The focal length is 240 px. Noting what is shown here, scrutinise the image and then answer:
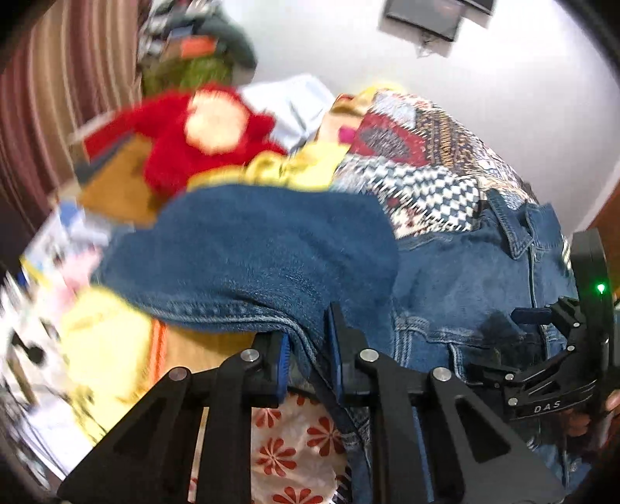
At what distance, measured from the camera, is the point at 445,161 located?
434mm

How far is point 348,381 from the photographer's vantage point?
0.07 metres

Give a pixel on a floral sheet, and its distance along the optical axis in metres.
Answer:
(294, 445), 0.146 metres

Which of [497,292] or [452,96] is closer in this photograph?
[497,292]

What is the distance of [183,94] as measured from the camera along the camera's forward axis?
34.4 centimetres

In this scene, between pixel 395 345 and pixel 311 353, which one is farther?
pixel 395 345

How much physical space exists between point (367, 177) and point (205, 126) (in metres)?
0.27

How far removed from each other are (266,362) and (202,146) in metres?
0.35

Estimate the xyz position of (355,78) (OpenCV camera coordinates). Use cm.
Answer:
(26.4, -101.1, 112.0)

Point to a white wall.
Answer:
[503, 97]

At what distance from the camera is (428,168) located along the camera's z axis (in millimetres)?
336

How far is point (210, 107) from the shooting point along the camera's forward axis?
0.34 meters

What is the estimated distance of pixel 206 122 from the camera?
327 millimetres

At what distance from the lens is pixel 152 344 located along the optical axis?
11.8cm

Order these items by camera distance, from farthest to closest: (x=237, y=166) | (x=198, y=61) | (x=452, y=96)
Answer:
(x=452, y=96)
(x=198, y=61)
(x=237, y=166)

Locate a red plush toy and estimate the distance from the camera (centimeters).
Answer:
(209, 128), 32.7 centimeters

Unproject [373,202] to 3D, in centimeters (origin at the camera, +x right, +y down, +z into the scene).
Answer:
(5.4, -4.1, 19.8)

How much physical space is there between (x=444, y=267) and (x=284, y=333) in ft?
0.71

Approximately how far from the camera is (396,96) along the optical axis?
0.56 m

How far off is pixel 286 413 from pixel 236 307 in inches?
5.04
